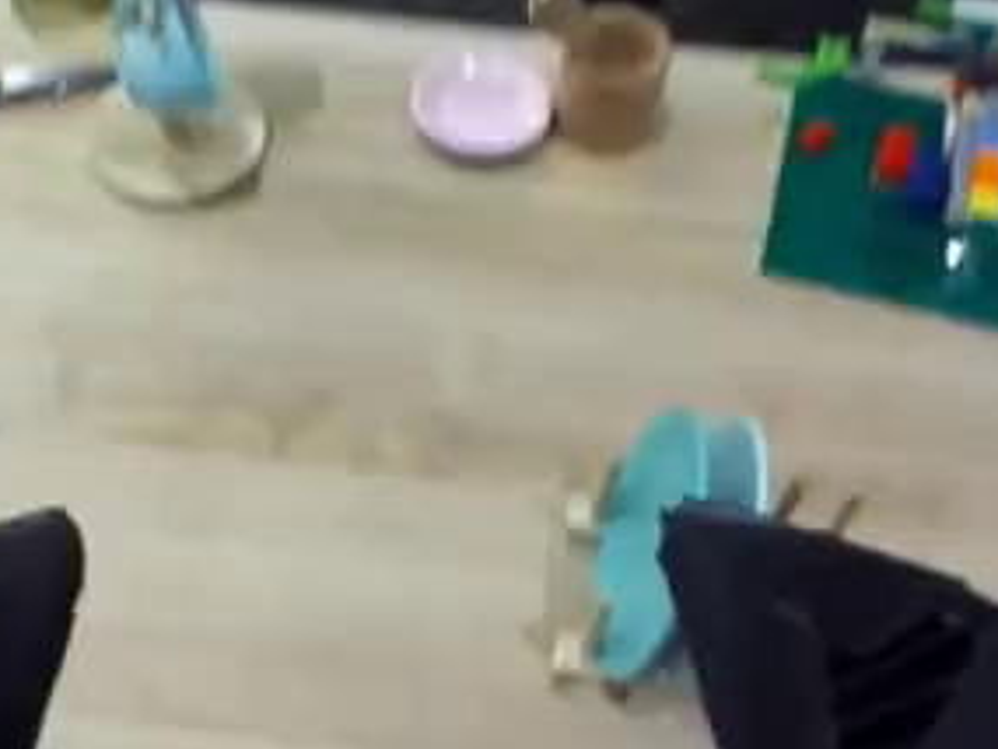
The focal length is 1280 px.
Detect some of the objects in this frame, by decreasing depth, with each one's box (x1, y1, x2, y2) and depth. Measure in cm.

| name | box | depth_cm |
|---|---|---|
| pink saucer | [410, 49, 553, 164] | 72.3 |
| light blue cup | [592, 410, 770, 682] | 50.6 |

